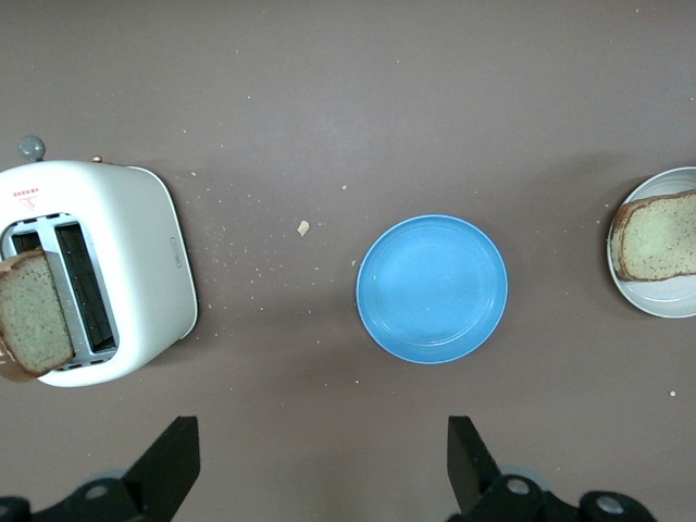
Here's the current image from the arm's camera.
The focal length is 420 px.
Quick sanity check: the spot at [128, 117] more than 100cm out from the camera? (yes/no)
no
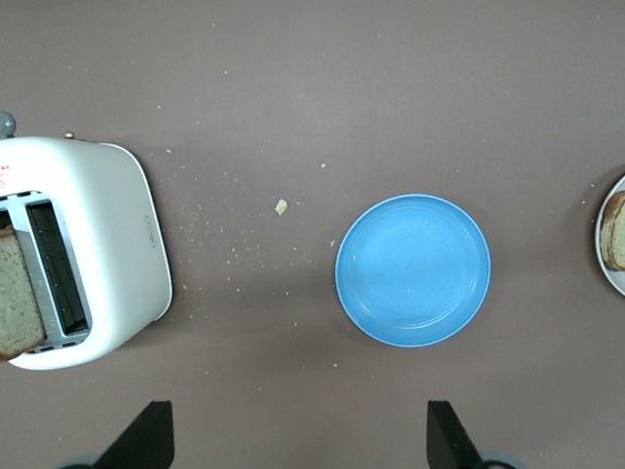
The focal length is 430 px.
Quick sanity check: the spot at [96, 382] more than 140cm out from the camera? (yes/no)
no
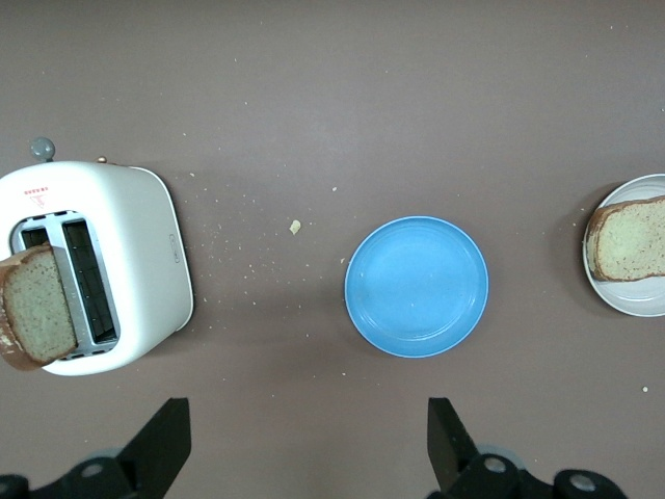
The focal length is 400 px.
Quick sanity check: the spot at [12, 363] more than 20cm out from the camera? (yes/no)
yes
